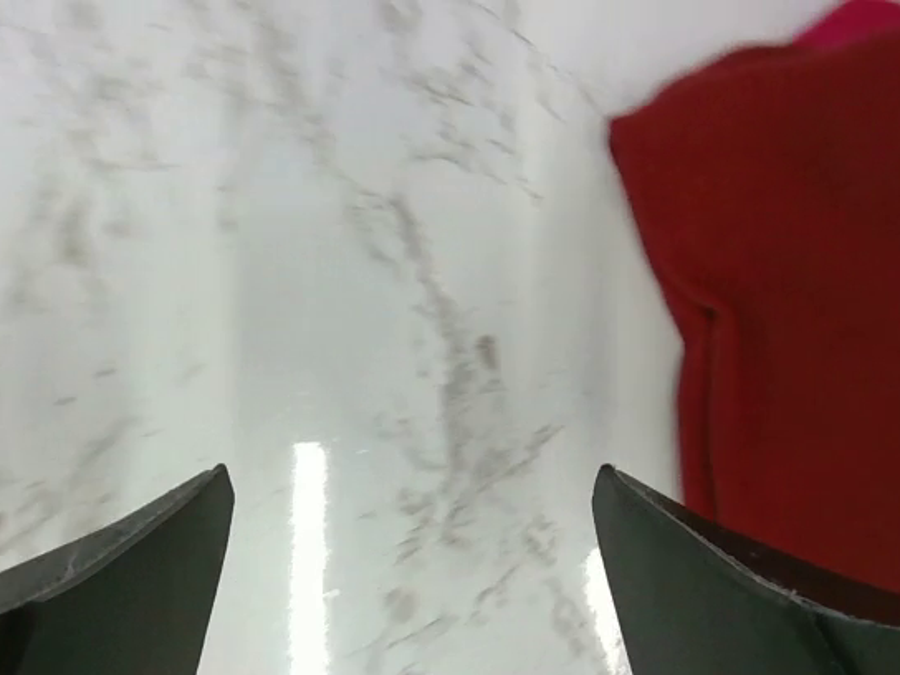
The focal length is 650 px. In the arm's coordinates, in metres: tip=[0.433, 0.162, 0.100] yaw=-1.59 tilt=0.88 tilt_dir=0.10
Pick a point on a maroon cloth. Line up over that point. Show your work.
Maroon cloth: pixel (788, 172)
Spot straight below the gripper: (450, 452)
Gap right in the picture: about 0.125 m
Gap up in the picture: about 0.102 m
Picture right, in the arm's axes = (cos(yaw), sin(yaw)) = (cos(-1.59), sin(-1.59)) = (-0.019, -1.000)
Picture up, in the arm's axes = (-sin(yaw), cos(yaw)) = (1.000, -0.019)
Move = gap right * picture right + gap up * picture up = 0.125 * (-0.019, -1.000) + 0.102 * (1.000, -0.019) = (0.100, -0.127) m
New position = tip + move = (0.433, 0.162) + (0.100, -0.127) = (0.533, 0.035) m
Distance to move = sqrt(0.100^2 + (-0.127)^2) = 0.162 m
Lined up before moving (within 0.02 m)? 0.162 >= 0.02, so no
